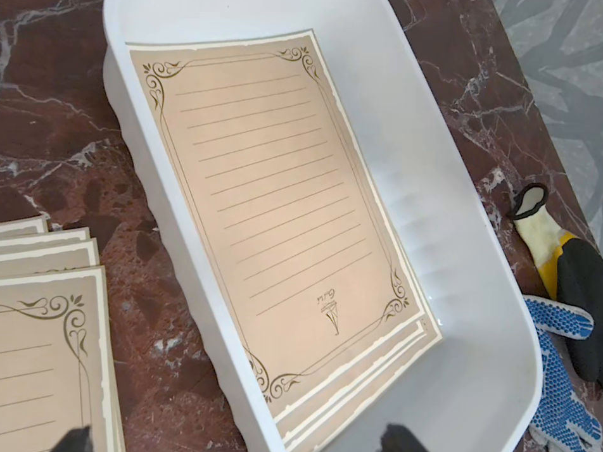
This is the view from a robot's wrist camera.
**Which would the camera see as farther away: the surface at <30, 124> or the surface at <477, 400>?**
surface at <477, 400>

**From the camera's point of view, which is nearer: the surface at <225, 448> or the surface at <285, 158>?**
surface at <225, 448>

**From where the camera sits, does the surface at <545, 337> lie nearer than the surface at <316, 269>?**
no

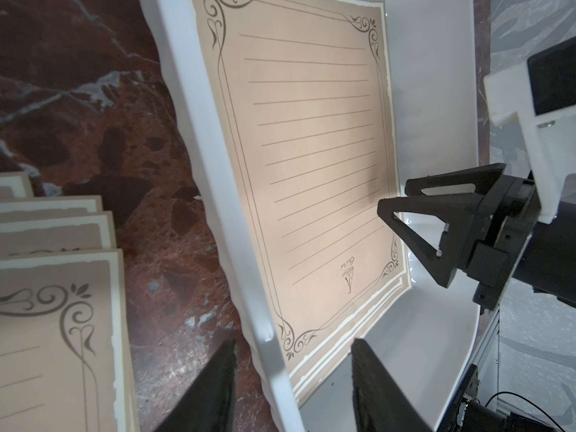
**Which would the camera see as farther away: the surface at <508, 379> or the surface at <184, 55>?**
surface at <508, 379>

**From the camera's point of view, which is nearer: the surface at <164, 343> or the surface at <294, 289>?**
surface at <164, 343>

**From where the camera sits, does the surface at <208, 41> lie nearer than the surface at <205, 140>?**
no

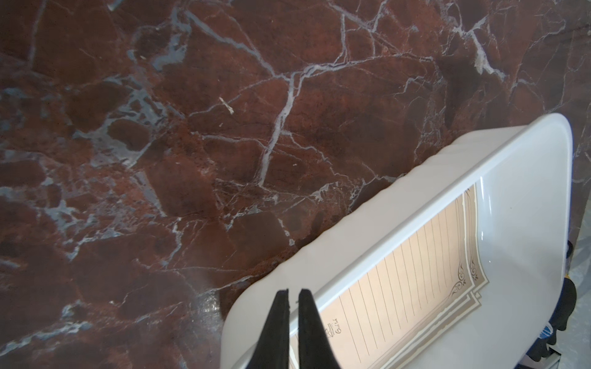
**Which would the camera see as farther away: the surface at <282, 120> or the surface at <346, 192>?**
surface at <346, 192>

**From the camera's point of view, which is nearer: the surface at <427, 122> or the surface at <332, 149>?**
surface at <332, 149>

**From where the camera sits, does the surface at <394, 82> lie nearer than the surface at <201, 189>?**
no

